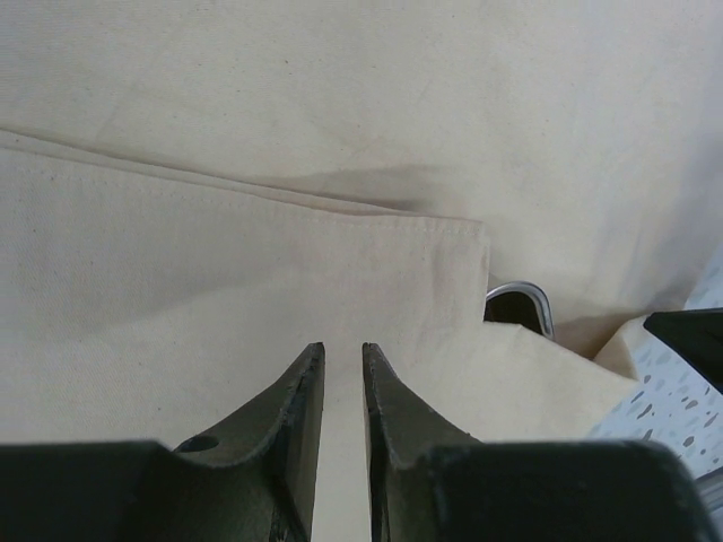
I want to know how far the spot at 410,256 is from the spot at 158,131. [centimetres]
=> 10.7 centimetres.
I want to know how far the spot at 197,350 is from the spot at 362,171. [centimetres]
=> 11.1 centimetres.
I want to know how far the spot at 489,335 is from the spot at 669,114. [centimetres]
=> 18.0 centimetres.
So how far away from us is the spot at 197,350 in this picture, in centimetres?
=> 20.2 centimetres.
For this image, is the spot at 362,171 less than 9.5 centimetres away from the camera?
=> No.
